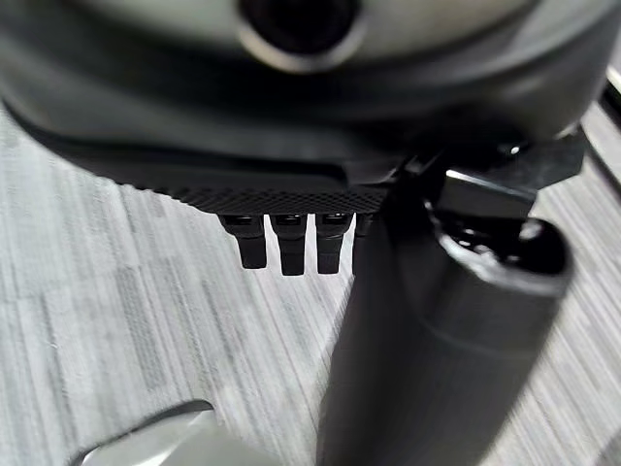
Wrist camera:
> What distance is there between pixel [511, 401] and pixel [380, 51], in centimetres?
7.8 centimetres
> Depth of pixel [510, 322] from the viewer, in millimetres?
56 millimetres
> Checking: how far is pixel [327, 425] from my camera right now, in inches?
3.8 inches
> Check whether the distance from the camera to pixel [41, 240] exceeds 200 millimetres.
Yes
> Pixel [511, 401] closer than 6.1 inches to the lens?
Yes
